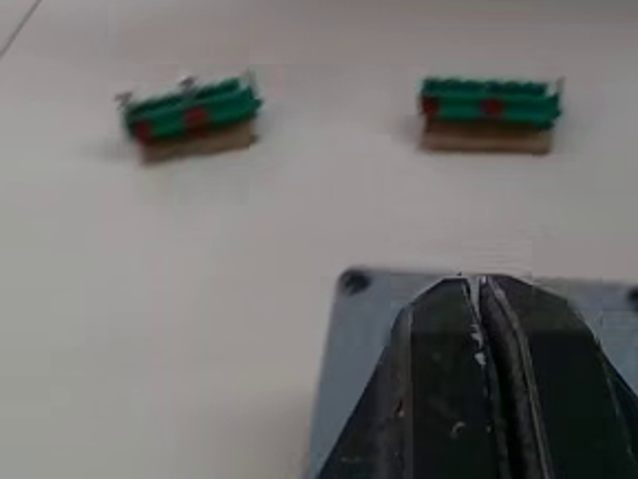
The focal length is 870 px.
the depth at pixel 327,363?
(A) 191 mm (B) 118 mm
A
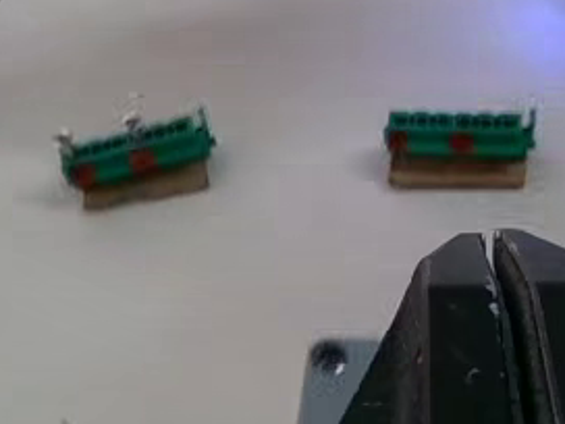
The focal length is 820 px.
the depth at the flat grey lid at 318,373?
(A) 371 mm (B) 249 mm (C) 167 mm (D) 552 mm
C
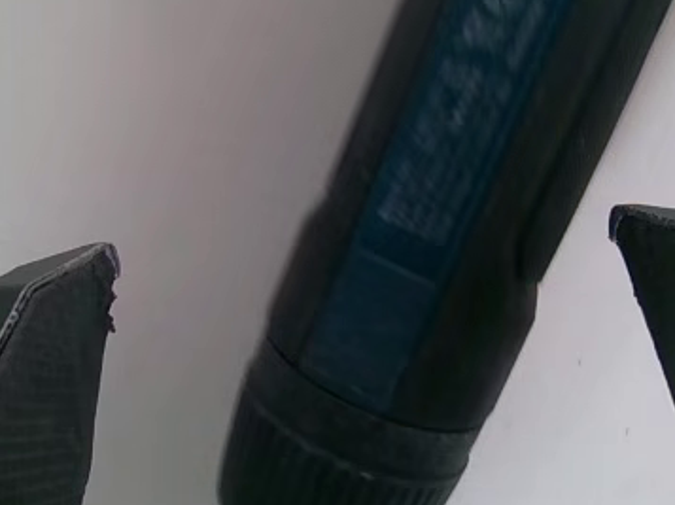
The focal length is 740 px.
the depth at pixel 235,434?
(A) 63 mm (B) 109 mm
B
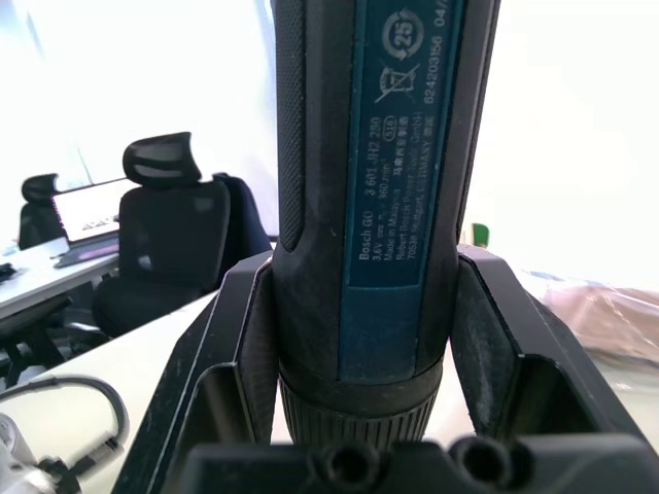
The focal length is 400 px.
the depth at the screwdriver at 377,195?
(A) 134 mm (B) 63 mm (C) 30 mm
B
